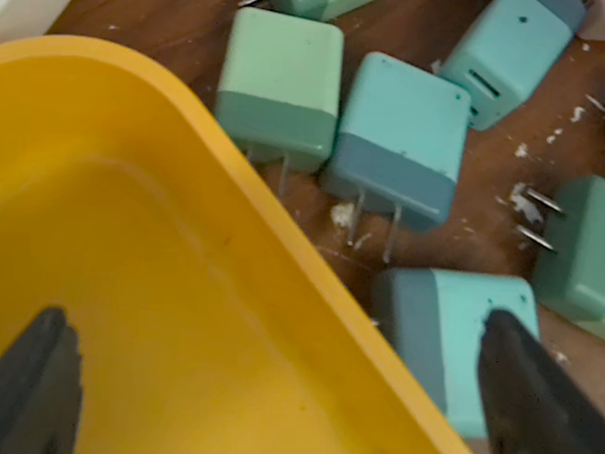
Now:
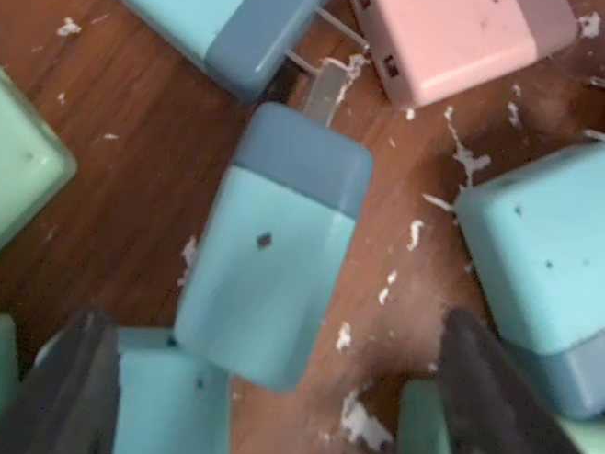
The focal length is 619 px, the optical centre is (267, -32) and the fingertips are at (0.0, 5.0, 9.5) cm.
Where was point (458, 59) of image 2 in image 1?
out of view
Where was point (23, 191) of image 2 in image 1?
out of view
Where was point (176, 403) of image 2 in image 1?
[440, 100]
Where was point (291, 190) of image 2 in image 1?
[541, 3]
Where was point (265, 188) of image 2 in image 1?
out of view
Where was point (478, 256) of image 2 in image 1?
out of view
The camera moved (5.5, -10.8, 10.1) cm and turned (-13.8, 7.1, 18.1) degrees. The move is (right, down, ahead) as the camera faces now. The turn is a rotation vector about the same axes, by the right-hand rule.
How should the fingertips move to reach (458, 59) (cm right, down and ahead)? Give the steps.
Same point in image 1: out of view, so can't triangulate
Depth: about 14.7 cm
Right of the camera: about 4.5 cm
Down from the camera: about 2.0 cm
From the fingertips = (right, down, depth) - fingertips = (4.5, 2.0, 14.7) - (0.0, 5.0, 9.5) = (4.5, -3.0, 5.2) cm
Is that point where the fingertips would close? no
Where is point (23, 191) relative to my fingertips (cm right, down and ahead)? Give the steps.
Same point in image 1: out of view, so can't triangulate
Depth: about 13.1 cm
Right of the camera: about -5.2 cm
Down from the camera: about 4.4 cm
From the fingertips = (right, down, depth) - fingertips = (-5.2, 4.4, 13.1) - (0.0, 5.0, 9.5) = (-5.2, -0.6, 3.6) cm
Is that point where the fingertips would close? no
